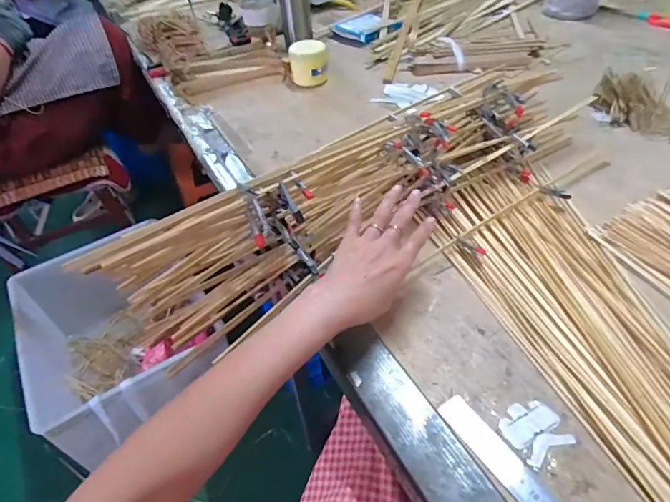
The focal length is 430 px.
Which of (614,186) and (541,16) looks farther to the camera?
(541,16)

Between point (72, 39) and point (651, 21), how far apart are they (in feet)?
5.09

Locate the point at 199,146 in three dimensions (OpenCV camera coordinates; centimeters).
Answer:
(-25.4, -19.7, 81.6)

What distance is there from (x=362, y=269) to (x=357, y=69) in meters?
0.74

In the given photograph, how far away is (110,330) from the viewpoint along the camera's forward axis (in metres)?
1.29

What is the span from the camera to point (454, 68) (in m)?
0.99

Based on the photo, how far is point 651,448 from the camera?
1.206 feet

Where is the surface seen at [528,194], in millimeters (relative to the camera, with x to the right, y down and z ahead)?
(278, -80, 622)

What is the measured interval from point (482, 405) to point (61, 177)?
4.216 ft

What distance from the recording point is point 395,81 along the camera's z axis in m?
0.99

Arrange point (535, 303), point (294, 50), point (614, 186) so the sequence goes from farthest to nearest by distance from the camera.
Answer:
point (294, 50), point (614, 186), point (535, 303)

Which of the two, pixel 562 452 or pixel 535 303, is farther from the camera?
pixel 535 303

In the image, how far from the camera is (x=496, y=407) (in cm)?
41.2

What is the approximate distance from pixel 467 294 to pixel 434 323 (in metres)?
0.06

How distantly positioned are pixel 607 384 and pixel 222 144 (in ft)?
2.32

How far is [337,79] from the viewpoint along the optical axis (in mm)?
1005

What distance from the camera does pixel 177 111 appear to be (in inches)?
37.13

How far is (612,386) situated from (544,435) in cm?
8.6

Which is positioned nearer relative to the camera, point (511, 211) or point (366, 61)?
point (511, 211)

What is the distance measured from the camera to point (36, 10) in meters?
2.07

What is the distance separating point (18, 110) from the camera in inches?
47.68

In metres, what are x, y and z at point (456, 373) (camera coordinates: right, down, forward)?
(0.124, 0.126, 0.442)

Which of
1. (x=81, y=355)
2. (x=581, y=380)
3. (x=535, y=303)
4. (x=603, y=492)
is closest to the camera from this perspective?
(x=603, y=492)
